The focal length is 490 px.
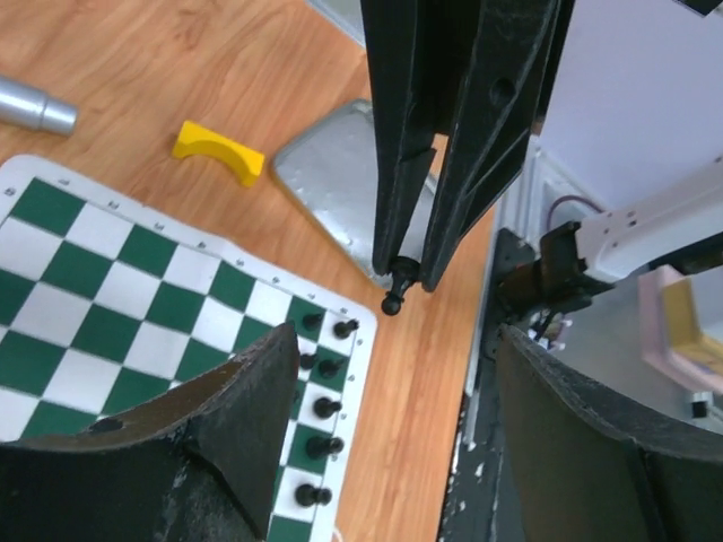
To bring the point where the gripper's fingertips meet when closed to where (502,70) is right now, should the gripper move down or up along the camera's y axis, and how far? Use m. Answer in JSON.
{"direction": "up", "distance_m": 0.084}

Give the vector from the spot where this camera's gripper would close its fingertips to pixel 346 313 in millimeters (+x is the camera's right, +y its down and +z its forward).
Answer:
(-26, 24, 345)

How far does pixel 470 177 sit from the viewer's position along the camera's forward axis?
17.6cm

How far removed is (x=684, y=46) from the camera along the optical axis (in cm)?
61.3

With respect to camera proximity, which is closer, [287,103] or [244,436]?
[244,436]

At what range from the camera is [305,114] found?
55.5 centimetres

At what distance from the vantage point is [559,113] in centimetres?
74.5

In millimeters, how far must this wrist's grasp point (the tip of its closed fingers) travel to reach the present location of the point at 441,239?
51

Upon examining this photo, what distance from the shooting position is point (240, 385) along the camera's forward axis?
9.5cm

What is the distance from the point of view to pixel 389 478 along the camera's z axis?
1.507 feet

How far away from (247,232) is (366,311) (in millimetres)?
142

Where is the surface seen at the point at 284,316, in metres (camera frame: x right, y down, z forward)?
(-0.070, 0.042, 0.458)

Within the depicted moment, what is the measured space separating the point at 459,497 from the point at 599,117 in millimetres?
594

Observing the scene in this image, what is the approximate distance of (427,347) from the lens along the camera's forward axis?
1.763 ft

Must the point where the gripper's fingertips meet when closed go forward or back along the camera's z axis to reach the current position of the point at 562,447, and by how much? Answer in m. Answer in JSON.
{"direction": "back", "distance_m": 0.067}

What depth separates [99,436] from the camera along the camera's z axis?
0.069 meters

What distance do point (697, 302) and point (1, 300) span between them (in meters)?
0.827

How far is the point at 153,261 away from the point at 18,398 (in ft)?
0.430

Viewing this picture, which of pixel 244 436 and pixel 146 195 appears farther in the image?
pixel 146 195

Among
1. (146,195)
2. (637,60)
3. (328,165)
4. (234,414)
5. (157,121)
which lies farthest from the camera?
(637,60)

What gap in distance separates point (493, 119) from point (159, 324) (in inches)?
12.77

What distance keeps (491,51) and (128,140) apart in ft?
1.228

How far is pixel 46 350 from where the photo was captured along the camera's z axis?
0.355m

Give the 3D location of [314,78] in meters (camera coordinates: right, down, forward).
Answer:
(-0.054, -0.226, 0.582)

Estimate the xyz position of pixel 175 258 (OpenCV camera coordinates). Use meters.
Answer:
(-0.155, -0.011, 0.424)

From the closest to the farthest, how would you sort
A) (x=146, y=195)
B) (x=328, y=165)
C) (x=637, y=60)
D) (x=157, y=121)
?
(x=146, y=195), (x=157, y=121), (x=328, y=165), (x=637, y=60)
